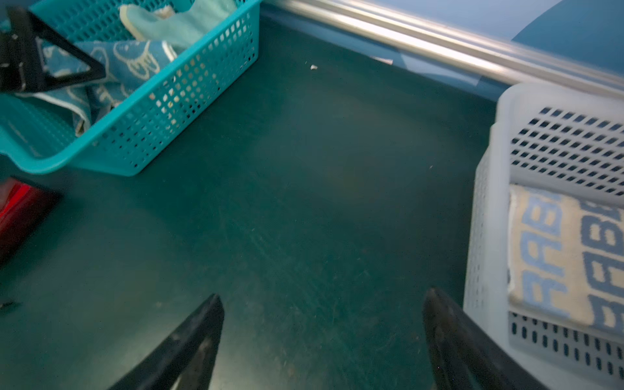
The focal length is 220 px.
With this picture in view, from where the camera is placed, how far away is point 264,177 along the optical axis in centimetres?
31.0

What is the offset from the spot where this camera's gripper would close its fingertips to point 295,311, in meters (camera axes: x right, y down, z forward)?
(-0.019, 0.089, 0.151)

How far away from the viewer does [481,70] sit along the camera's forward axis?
0.942ft

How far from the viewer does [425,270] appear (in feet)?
0.837

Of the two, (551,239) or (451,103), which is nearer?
(551,239)

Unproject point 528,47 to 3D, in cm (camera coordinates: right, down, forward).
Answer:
(26.4, -15.1, 26.7)

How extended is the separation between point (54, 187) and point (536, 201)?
0.638 m

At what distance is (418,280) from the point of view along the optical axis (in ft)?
0.825

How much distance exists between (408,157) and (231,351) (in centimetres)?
31.1

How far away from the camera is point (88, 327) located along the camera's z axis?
247 mm

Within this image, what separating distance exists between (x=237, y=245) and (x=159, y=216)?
117mm

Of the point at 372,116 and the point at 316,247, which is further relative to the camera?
the point at 372,116

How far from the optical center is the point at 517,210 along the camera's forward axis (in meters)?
0.250

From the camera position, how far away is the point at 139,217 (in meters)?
0.295

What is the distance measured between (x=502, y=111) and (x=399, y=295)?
206 millimetres

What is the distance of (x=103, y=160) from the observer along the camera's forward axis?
0.254 meters

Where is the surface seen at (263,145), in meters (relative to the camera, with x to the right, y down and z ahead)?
(-0.076, -0.048, 0.330)

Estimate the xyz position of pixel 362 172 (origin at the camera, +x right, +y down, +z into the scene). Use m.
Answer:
(0.068, -0.010, 0.306)

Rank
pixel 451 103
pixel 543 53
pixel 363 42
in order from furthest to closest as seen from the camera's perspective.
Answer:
pixel 363 42 → pixel 451 103 → pixel 543 53

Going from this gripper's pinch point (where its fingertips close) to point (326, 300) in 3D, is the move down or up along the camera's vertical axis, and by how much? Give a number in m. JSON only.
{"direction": "down", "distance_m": 0.078}

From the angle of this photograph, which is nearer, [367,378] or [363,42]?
[367,378]

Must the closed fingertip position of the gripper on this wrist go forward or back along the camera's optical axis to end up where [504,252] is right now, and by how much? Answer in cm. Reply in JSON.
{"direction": "forward", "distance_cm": 7.1}

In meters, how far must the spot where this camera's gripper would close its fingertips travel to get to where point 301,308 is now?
0.175

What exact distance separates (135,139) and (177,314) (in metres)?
0.203

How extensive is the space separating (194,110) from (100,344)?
288 millimetres

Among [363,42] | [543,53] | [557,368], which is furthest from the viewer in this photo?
[363,42]

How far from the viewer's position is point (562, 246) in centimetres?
23.5
